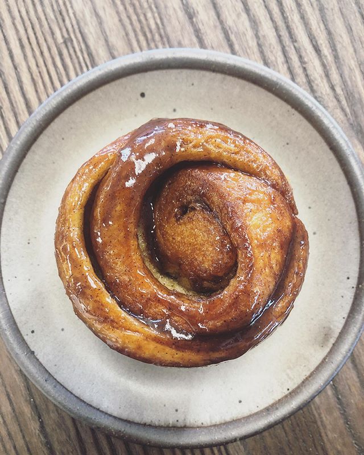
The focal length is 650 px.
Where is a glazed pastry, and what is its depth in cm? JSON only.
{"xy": [181, 243], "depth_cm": 27.6}
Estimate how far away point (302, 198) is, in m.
0.329
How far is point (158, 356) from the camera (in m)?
0.266
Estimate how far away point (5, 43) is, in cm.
34.5
